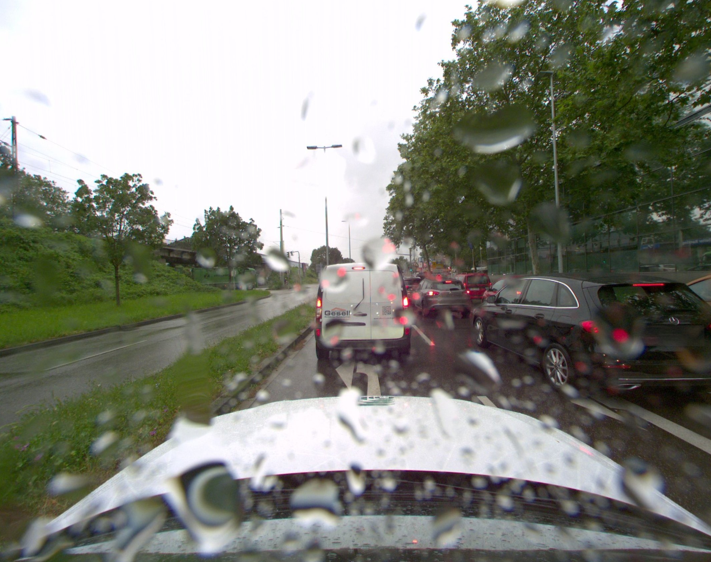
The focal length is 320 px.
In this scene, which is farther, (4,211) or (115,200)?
(4,211)

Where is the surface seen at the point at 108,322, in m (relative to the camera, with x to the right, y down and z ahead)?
(-9.60, 1.60, 12.88)

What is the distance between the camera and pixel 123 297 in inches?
873

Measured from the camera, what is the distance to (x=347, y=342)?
5554mm

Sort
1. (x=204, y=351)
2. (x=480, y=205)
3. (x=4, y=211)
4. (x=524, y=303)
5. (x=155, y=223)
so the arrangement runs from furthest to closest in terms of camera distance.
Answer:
1. (x=4, y=211)
2. (x=480, y=205)
3. (x=155, y=223)
4. (x=204, y=351)
5. (x=524, y=303)

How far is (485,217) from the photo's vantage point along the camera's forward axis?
916 inches

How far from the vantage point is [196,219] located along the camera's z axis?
104ft

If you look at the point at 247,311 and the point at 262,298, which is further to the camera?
the point at 262,298

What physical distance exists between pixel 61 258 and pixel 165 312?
13988 mm

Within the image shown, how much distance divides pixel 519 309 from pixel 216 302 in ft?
69.0

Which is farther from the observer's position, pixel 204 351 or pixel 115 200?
pixel 115 200

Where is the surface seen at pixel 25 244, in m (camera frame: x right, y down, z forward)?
(-21.79, -2.38, 21.83)

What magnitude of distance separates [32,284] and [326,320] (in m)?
21.2

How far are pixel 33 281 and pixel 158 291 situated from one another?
785 centimetres

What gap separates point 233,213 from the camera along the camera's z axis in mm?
31475

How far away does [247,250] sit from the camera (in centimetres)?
3092

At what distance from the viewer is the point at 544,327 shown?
14.1 ft

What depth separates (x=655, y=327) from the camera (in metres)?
3.47

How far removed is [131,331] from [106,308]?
229 inches

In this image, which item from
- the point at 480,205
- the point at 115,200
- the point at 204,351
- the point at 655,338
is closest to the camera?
the point at 655,338

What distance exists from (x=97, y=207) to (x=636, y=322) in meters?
21.6

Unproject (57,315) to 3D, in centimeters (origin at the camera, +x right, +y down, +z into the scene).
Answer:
(-1302, 149, 1448)

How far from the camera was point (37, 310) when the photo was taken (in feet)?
51.4
